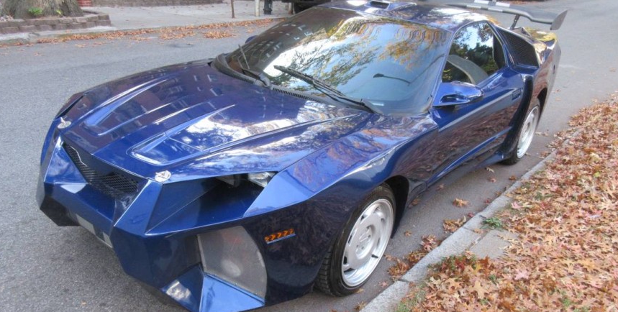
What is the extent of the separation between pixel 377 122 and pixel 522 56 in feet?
7.79

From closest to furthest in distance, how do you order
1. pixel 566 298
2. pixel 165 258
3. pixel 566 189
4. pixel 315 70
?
1. pixel 165 258
2. pixel 566 298
3. pixel 315 70
4. pixel 566 189

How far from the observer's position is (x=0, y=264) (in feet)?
9.35

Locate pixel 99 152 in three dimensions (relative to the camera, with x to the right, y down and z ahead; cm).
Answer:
(-104, -2, 242)

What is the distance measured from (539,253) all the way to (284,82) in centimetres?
204

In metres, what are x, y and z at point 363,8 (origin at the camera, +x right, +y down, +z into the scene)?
(0.45, -1.22, 4.03)

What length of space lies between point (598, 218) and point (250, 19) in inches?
455

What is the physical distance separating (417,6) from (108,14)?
10222 millimetres

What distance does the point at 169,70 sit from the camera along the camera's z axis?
3625 mm

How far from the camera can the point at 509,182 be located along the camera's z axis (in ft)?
15.3

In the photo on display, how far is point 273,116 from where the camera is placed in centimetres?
280

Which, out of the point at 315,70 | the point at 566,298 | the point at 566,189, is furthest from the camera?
the point at 566,189

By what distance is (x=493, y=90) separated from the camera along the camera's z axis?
3893mm

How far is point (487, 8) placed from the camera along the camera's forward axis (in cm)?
504

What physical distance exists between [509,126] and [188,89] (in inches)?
113

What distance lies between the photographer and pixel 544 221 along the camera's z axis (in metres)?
3.60

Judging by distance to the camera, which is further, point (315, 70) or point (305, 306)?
point (315, 70)

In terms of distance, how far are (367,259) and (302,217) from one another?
0.84m

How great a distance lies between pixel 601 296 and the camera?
2757 millimetres

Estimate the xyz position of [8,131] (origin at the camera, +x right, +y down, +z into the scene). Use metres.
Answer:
(-2.91, -0.23, 4.74)

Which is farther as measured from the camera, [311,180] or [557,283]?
[557,283]

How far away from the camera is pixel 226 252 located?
88.5 inches

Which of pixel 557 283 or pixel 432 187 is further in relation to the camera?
pixel 432 187
